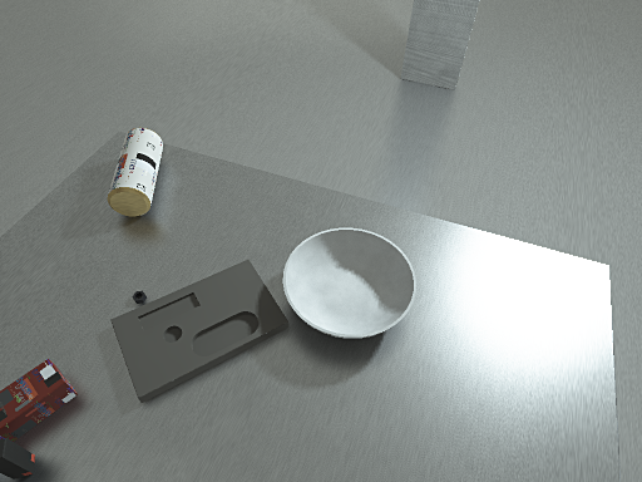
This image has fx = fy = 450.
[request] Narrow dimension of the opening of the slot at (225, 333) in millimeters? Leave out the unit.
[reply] 32
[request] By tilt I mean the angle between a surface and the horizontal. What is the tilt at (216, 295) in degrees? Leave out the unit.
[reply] 0
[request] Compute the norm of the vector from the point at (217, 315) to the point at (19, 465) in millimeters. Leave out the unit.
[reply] 212
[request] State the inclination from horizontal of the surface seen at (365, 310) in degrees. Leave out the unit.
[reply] 1
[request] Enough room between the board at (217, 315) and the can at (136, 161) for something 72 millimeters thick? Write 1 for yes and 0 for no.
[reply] 1
